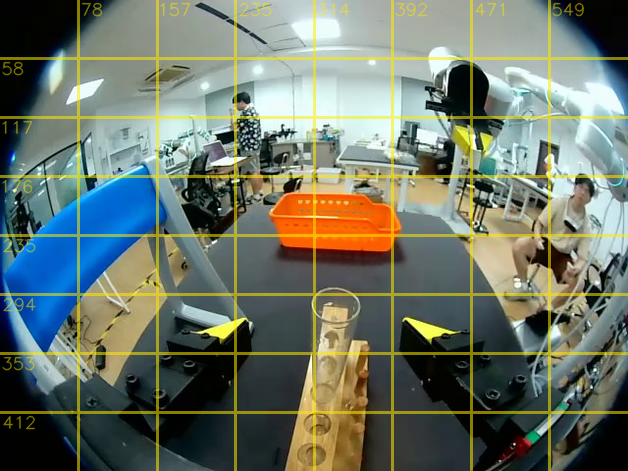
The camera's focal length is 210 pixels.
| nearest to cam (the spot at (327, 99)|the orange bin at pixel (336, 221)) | orange bin at pixel (336, 221) |
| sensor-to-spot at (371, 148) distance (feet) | 7.8 |
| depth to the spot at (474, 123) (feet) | 0.7 |
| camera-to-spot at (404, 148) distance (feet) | 12.4 |
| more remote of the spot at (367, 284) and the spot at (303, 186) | spot at (303, 186) |
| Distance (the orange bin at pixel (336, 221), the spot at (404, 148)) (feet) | 13.9 |
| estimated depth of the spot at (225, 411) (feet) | 0.6 |
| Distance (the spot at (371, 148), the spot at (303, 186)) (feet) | 4.5 |
